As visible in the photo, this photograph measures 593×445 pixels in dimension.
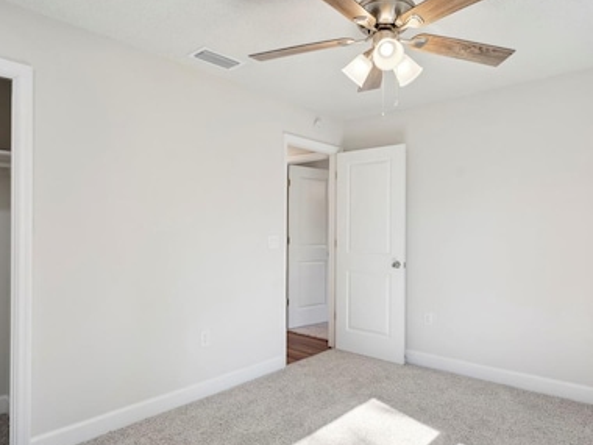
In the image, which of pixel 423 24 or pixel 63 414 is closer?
pixel 423 24

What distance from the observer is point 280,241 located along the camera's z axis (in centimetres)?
386

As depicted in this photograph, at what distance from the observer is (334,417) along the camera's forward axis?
9.12 ft

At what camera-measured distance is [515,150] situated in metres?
3.40

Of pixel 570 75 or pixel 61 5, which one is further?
pixel 570 75

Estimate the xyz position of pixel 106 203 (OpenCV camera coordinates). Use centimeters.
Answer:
(-118, -11, 265)

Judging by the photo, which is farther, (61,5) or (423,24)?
(61,5)

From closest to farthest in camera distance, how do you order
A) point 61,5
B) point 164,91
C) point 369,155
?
1. point 61,5
2. point 164,91
3. point 369,155

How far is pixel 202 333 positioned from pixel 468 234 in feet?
7.87

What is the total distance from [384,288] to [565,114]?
6.84 feet

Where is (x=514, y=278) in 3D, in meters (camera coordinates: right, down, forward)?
(1.79, 0.47, 3.38)

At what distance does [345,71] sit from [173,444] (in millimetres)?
2329

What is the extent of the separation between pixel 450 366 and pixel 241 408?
194 centimetres

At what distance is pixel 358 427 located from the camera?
104 inches

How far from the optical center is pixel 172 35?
261 cm

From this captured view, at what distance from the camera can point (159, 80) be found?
116 inches

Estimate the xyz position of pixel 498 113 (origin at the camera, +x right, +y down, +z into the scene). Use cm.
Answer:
(170, -91, 349)

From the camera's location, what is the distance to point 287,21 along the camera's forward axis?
2380 mm

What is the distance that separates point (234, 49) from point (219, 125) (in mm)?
704

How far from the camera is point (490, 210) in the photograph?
139 inches

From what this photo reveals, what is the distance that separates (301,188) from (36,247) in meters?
3.54

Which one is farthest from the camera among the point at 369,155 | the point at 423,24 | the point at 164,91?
the point at 369,155

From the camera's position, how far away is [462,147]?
3703 millimetres
